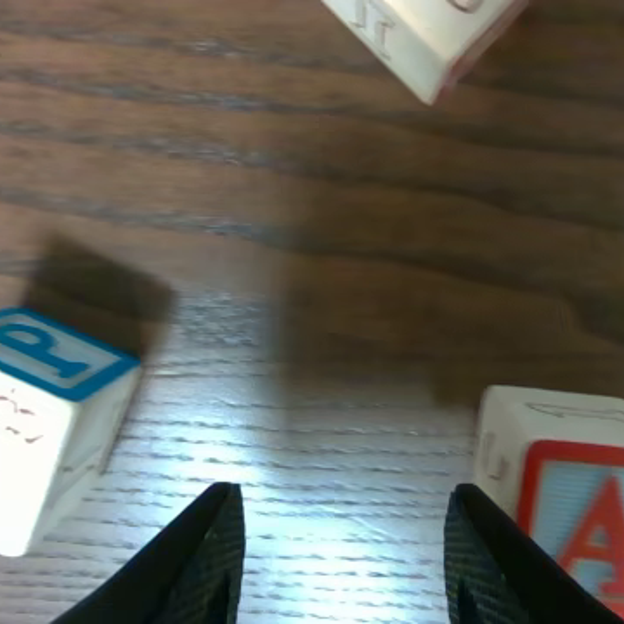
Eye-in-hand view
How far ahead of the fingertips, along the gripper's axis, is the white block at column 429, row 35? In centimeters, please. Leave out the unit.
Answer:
1.6
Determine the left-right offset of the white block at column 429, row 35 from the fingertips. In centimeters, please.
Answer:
1.3 to the right
